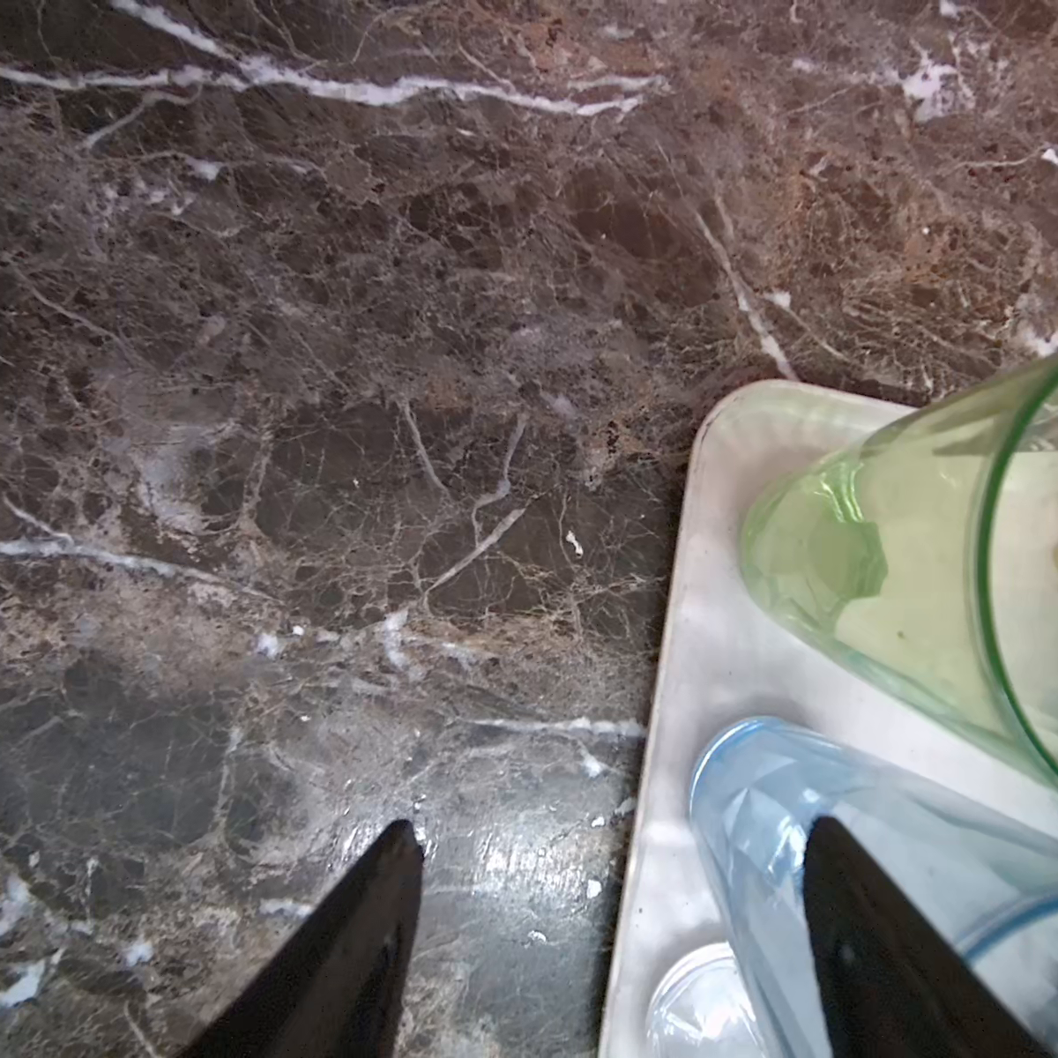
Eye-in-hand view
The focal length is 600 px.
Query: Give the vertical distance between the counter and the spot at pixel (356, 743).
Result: 0.0 cm
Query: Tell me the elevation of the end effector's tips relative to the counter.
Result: 13.5 cm
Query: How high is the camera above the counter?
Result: 23.0 cm
